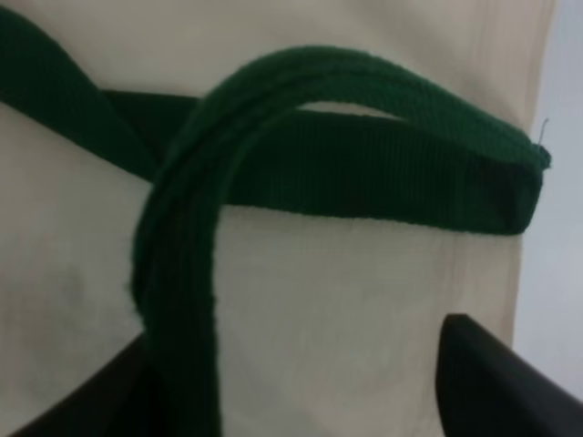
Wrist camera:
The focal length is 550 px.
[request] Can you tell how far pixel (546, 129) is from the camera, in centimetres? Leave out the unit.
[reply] 28.7
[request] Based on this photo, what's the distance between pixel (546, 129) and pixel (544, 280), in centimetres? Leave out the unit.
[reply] 8.3
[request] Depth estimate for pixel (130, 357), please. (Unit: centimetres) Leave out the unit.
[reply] 10.2
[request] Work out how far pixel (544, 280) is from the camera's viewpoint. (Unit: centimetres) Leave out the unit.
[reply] 30.9
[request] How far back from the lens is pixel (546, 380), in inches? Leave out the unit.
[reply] 3.8
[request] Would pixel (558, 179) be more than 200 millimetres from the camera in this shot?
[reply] Yes.
